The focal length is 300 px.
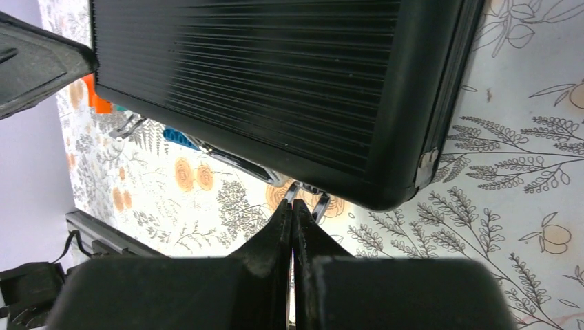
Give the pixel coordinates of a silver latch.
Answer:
[311, 198]

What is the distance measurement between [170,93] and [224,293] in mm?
189

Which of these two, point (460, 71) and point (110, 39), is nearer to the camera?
point (460, 71)

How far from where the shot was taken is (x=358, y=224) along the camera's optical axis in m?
0.195

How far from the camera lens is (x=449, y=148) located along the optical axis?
6.02 inches

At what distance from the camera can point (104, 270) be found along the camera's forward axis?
33 millimetres

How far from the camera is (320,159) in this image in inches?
5.02

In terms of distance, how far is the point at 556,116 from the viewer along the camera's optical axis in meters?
0.124

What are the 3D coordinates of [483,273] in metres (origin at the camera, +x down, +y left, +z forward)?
(0.012, -0.021, 0.032)

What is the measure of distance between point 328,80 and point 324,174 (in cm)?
3.9

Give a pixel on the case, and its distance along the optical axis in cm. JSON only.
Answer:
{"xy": [275, 76], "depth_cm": 13.6}

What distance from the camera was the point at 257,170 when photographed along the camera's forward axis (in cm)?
23.5

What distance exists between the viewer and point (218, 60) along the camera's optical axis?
159 millimetres

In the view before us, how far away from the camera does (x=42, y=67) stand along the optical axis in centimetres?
16.5

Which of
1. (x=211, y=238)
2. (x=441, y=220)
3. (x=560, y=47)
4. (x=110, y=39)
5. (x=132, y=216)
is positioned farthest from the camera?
(x=132, y=216)

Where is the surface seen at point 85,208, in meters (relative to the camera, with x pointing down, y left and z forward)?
(0.081, 0.420, 0.592)

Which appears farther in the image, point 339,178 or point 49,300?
point 49,300

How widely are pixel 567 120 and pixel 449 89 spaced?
5.2 centimetres

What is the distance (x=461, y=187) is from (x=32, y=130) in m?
0.823
